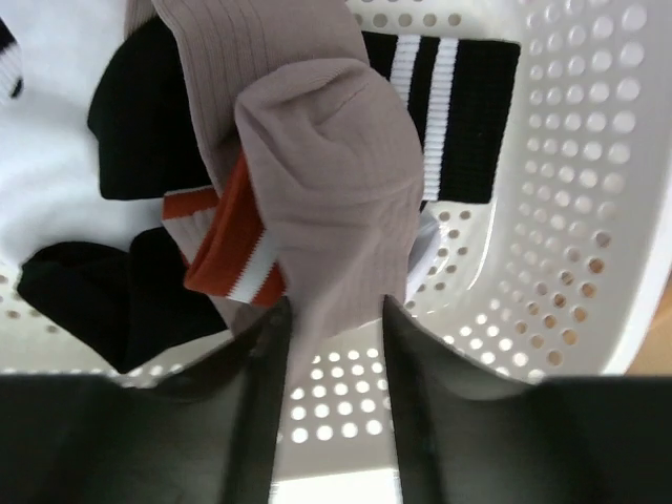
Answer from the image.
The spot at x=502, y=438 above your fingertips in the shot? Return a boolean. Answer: false
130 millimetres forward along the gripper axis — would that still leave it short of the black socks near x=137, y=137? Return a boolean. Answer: false
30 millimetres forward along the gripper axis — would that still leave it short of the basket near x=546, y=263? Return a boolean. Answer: true
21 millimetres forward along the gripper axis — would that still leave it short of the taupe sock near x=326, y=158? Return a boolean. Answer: true
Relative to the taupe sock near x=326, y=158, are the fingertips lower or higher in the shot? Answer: lower
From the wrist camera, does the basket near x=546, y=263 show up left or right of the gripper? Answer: right
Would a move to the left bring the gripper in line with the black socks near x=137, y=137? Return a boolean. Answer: true
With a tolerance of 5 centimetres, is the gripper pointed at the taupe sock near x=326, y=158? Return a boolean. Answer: true
